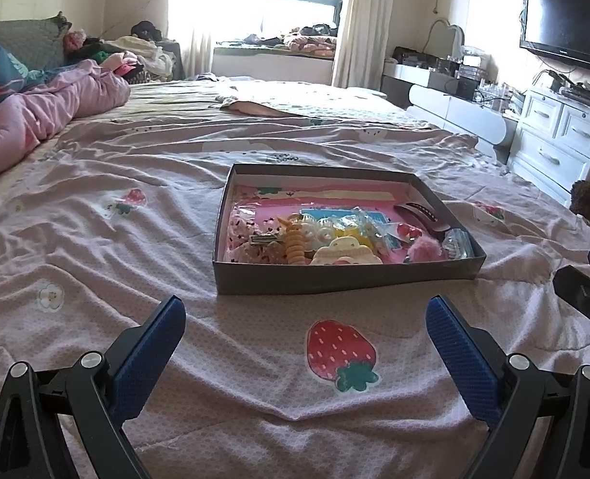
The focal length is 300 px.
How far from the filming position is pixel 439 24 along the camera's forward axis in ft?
6.886

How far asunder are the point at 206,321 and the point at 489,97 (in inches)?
88.08

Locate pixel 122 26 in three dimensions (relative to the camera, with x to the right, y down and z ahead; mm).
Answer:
(-1714, -2019, 1960)

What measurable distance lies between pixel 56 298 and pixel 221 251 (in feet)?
0.602

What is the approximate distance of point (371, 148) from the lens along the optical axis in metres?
0.672

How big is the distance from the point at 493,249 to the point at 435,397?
264 mm

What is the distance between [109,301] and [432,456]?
11.26 inches

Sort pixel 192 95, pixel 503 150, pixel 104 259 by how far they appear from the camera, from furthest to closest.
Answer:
pixel 503 150 > pixel 192 95 > pixel 104 259

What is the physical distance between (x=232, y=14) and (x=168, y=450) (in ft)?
11.169

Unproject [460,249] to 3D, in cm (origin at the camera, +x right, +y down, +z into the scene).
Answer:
(19.9, 1.5, 32.0)

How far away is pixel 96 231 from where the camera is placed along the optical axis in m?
0.318

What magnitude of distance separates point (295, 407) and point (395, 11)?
333.2cm

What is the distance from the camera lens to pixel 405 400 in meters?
0.183

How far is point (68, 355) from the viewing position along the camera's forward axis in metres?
0.175

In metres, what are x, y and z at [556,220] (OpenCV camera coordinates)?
(0.532, -0.026, 0.429)

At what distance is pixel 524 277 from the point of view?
0.304 m

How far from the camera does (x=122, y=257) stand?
288mm

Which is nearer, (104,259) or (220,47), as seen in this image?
(104,259)

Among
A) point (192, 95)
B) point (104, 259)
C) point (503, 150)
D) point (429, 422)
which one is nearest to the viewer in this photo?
point (429, 422)

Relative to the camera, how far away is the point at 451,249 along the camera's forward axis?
0.330m

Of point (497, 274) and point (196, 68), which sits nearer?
point (497, 274)

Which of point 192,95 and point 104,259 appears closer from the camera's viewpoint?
point 104,259

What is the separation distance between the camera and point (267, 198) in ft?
1.398
